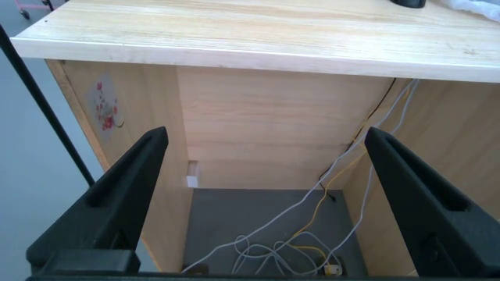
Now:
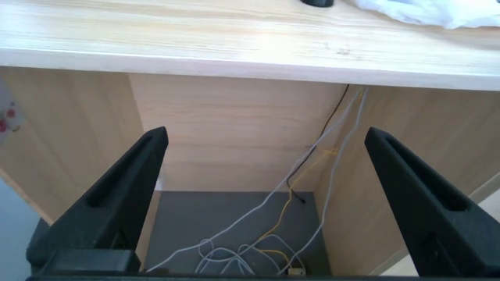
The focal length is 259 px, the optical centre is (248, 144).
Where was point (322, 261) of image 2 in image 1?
[356, 257]
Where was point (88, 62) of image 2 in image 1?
[238, 58]
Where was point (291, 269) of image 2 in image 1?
[327, 266]
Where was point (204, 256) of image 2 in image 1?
[241, 252]
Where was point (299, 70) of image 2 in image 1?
[438, 67]
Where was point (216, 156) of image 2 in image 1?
[253, 154]
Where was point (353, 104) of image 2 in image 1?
[396, 102]
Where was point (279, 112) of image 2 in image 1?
[321, 109]
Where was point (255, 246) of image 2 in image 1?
[289, 243]
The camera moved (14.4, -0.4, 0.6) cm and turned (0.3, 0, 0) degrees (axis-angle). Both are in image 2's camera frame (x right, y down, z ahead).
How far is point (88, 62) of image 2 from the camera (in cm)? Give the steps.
In image 1: (238, 58)
Lens distortion: small
Corrected for the turn = (238, 58) rotated by (-0.3, 0, 0) degrees = (238, 60)
Shift in x = 238 − 88 = 150 px
Pixels from centre = 238 − 248 = -10 px
Depth = (focal length × move right − pixels from centre × move ahead) / shift = (259 × 14.4 − (-10) × 0.6) / 150 = (3729.6 − (-6)) / 150 = 3735.6 / 150 = 24.9 cm
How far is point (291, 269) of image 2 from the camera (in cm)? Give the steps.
In image 1: (327, 266)
Lens distortion: small
Corrected for the turn = (327, 266) rotated by (-0.3, 0, 0) degrees = (327, 268)
Shift in x = 327 − 291 = 36 px
Pixels from centre = 327 − 248 = 79 px
Depth = (focal length × move right − pixels from centre × move ahead) / shift = (259 × 14.4 − 79 × 0.6) / 36 = (3729.6 − 47.4) / 36 = 3682.2 / 36 = 102.3 cm
